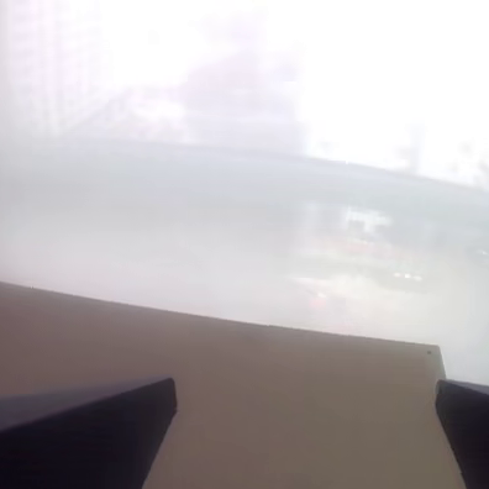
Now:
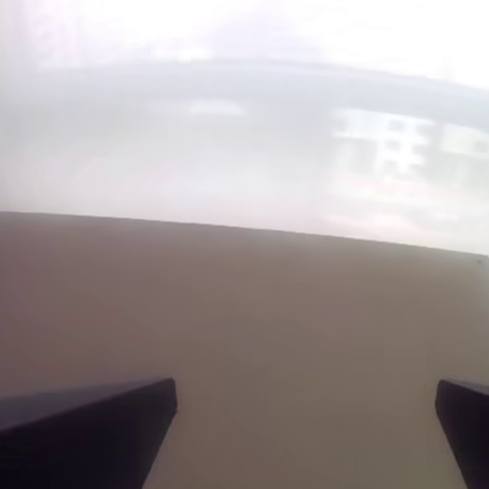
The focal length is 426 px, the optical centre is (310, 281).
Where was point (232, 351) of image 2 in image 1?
[200, 433]
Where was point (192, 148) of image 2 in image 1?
[163, 230]
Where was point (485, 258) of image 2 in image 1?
[436, 348]
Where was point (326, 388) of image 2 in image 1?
[286, 469]
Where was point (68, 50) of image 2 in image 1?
[50, 123]
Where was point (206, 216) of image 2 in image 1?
[175, 293]
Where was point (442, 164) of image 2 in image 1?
[400, 253]
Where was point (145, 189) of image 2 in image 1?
[117, 264]
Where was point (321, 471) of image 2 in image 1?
out of view
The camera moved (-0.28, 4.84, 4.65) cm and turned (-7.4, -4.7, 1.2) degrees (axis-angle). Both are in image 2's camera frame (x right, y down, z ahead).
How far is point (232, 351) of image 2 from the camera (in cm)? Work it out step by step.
Match in image 1: (200, 433)
Lens distortion: too large to triangulate
Depth by eye: about 50.8 cm
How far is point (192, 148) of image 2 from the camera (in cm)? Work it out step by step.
Match in image 1: (163, 230)
Lens distortion: too large to triangulate
Depth by eye: about 71.3 cm
